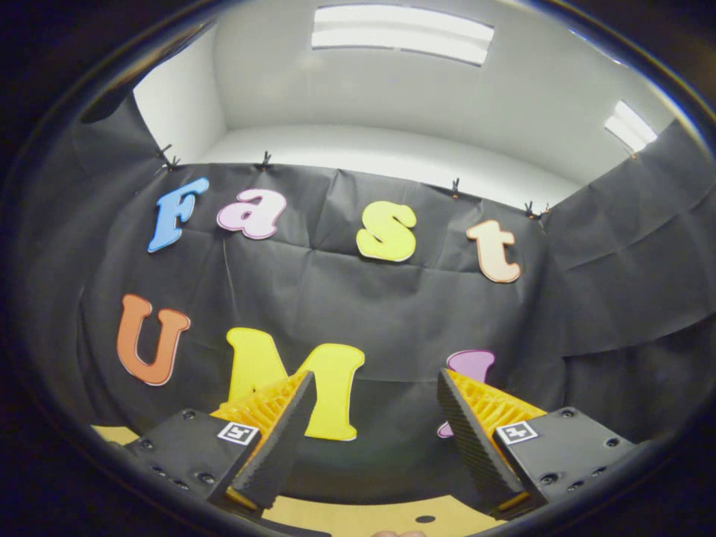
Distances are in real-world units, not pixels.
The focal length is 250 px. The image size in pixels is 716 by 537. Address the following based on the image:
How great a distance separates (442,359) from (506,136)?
2013 millimetres

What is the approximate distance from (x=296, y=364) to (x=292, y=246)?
1.310 feet

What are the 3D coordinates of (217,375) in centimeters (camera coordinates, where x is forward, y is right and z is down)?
(51.6, -39.9, 32.9)

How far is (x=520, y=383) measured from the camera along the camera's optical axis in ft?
1.88

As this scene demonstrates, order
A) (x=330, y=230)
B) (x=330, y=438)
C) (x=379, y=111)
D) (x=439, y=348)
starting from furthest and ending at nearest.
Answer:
1. (x=379, y=111)
2. (x=330, y=230)
3. (x=439, y=348)
4. (x=330, y=438)

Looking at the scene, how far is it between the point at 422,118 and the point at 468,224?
4.561 feet

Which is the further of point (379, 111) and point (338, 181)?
point (379, 111)

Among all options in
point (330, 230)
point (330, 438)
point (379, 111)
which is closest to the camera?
point (330, 438)

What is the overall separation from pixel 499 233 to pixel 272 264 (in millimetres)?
849

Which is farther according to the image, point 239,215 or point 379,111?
point 379,111

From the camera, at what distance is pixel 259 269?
66.7 cm

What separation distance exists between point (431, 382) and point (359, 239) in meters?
0.55

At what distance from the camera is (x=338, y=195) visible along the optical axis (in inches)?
33.59

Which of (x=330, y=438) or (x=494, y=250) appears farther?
(x=494, y=250)

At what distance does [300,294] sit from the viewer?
2.137ft

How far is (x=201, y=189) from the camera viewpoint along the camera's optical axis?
763mm

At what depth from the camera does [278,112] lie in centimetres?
166.9

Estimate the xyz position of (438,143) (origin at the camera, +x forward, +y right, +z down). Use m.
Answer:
(1.583, 0.619, -1.140)

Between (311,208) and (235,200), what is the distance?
0.31m

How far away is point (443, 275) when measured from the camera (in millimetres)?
739

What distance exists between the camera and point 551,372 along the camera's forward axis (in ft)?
1.85

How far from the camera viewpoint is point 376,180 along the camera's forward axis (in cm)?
91.6

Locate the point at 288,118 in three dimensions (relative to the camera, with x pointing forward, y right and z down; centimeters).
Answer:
(173.9, -68.2, -157.0)
